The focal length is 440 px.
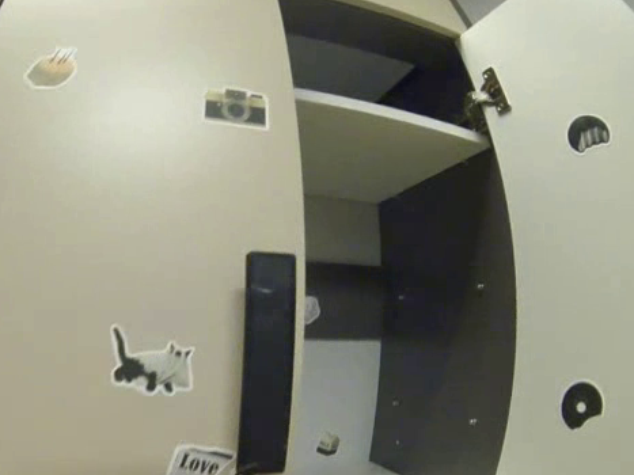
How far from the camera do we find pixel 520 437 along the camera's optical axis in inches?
13.43

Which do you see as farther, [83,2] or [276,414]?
[83,2]

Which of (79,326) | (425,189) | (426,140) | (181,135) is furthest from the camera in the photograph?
(425,189)

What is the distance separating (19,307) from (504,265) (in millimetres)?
421

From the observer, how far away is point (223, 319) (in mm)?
257

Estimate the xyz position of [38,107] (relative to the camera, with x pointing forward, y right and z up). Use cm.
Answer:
(24.4, -17.9, 11.2)

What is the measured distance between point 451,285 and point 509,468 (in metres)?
0.24

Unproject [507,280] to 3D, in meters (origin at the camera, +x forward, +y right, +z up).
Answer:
(0.407, 0.195, -0.038)

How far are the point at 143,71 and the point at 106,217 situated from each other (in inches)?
5.26

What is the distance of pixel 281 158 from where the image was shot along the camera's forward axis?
0.30 meters

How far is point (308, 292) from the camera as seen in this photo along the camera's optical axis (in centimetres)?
58.9

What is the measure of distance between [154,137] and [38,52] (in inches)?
5.10

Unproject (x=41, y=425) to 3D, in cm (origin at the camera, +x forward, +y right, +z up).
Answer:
(19.6, -15.8, -12.7)

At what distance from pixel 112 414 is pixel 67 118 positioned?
226mm

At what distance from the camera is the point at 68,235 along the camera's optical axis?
23.1 centimetres

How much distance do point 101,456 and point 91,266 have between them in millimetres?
137

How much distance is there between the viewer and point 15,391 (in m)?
0.20

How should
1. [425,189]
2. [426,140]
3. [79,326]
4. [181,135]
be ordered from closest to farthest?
1. [79,326]
2. [181,135]
3. [426,140]
4. [425,189]

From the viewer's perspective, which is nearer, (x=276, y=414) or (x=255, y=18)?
(x=276, y=414)

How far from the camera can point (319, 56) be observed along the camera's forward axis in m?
0.51

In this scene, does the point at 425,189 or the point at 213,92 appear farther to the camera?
the point at 425,189

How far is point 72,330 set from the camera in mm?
219

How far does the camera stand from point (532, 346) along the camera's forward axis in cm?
35.8
